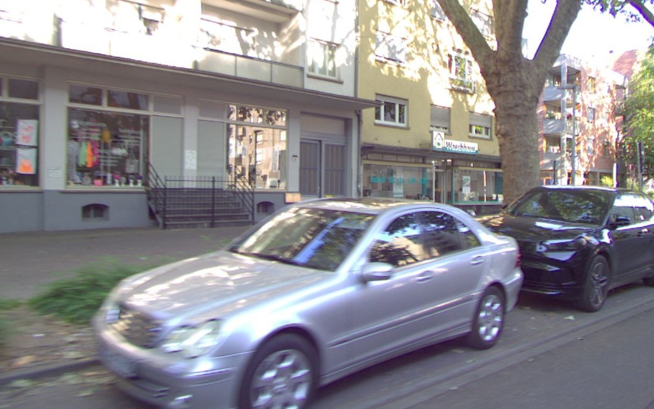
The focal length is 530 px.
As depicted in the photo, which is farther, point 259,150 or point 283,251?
point 259,150

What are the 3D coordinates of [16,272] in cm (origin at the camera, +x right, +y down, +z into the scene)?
(-486, 103, 808)

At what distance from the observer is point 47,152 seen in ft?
46.7

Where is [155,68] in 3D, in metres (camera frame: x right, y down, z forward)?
(-4.99, -3.79, 15.00)

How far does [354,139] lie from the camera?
2225 cm

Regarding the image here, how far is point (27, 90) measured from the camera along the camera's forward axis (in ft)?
49.6

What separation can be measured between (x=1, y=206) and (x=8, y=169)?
2.81m

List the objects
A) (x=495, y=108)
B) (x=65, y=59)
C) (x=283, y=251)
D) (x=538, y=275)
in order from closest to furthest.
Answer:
1. (x=283, y=251)
2. (x=538, y=275)
3. (x=495, y=108)
4. (x=65, y=59)

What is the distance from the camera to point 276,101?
19.4 meters

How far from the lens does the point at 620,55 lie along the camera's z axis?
252 ft

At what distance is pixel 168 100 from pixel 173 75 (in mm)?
1061

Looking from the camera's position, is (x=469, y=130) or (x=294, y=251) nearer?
(x=294, y=251)

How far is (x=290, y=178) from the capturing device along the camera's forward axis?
20.0 m

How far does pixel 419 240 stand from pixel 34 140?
13235 mm

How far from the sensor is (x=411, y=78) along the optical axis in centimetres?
2500

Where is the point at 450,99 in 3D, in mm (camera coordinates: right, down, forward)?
(6271, -5158, 27169)

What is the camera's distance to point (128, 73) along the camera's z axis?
15497mm

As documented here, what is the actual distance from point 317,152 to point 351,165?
1.73 meters

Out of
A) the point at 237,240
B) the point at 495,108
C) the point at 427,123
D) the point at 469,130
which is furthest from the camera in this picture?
the point at 469,130

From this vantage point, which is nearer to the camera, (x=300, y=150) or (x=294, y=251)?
(x=294, y=251)

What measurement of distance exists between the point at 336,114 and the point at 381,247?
53.2 feet

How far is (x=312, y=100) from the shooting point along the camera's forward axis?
66.8 feet

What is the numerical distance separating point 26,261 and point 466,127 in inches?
919
